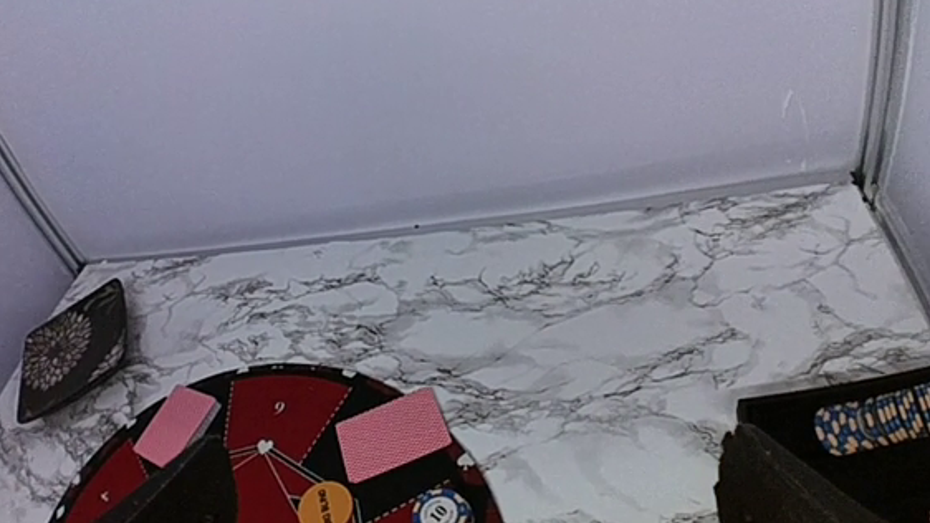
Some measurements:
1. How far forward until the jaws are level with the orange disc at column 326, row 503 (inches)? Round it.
7 inches.
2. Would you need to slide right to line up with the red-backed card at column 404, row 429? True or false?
False.
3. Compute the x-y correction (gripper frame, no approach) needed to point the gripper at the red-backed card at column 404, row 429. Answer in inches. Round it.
Left 2 inches, down 11 inches.
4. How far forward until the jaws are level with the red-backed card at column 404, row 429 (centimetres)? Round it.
25 centimetres.
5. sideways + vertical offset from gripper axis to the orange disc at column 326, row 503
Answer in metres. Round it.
Left 0.12 metres, down 0.31 metres.
